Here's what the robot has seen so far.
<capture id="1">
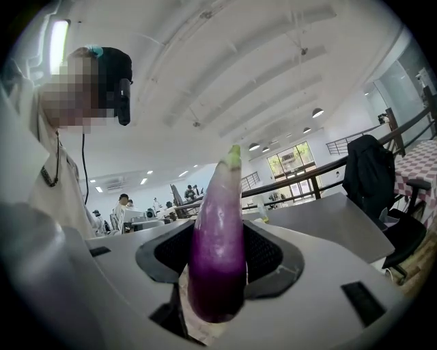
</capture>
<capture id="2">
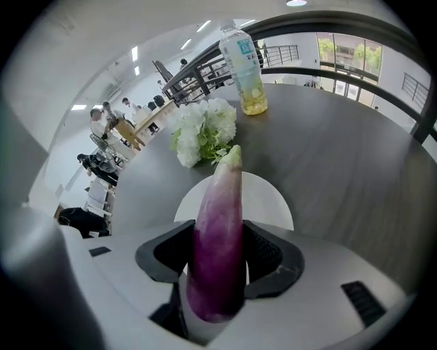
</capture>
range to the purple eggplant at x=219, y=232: 6 centimeters
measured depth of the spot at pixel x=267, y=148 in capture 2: 16 centimeters
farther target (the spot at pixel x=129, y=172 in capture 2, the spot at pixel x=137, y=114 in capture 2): the spot at pixel x=137, y=114 in capture 2
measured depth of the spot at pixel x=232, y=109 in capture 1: 350 centimeters
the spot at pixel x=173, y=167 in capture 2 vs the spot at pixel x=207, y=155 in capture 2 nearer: the spot at pixel x=207, y=155 in capture 2
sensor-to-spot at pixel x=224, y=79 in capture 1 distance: 217 centimeters
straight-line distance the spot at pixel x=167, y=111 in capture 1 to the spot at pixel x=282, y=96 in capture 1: 426 centimeters
